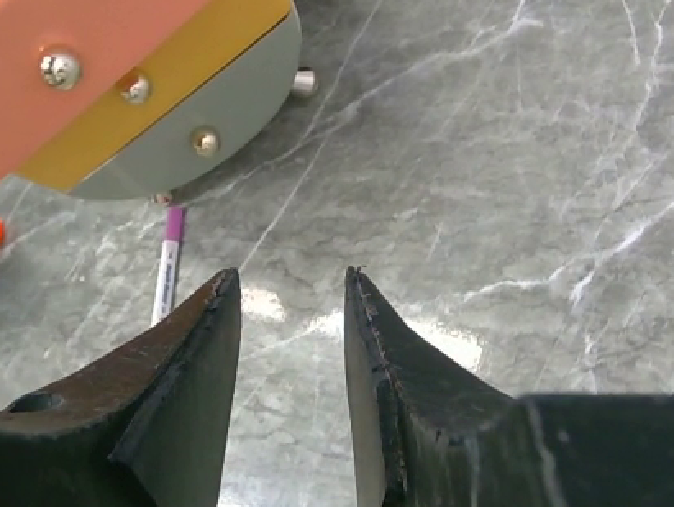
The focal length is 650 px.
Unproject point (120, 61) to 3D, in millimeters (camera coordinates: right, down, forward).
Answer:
(-120, -106, 345)

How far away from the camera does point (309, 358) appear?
44.6 centimetres

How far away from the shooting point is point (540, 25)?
44.6cm

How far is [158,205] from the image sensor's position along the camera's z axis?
55.7 cm

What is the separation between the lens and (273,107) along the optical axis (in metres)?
0.48

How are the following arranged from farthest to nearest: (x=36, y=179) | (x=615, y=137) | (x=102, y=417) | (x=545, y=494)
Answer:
(x=36, y=179)
(x=615, y=137)
(x=102, y=417)
(x=545, y=494)

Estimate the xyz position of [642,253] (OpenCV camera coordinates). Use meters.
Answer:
(0.174, 0.000, 0.374)

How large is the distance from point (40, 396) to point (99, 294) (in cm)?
50.7

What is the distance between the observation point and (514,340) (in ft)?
1.28

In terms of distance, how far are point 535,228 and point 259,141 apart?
236mm

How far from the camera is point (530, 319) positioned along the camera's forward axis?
1.280 ft

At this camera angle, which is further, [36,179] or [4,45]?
[36,179]

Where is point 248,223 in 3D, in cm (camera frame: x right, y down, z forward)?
(-7.0, -2.4, 50.6)

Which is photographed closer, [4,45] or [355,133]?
[4,45]

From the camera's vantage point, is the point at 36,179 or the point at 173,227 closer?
the point at 36,179

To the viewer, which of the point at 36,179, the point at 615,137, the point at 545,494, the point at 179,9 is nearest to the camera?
the point at 545,494

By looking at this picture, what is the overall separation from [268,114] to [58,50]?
189 millimetres

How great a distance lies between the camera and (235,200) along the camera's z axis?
1.703 feet

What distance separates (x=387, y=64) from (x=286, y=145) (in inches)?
4.01

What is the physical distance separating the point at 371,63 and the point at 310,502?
321 mm

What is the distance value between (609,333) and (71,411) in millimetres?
349

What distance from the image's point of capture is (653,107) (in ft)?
1.30

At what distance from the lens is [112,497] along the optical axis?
64 mm
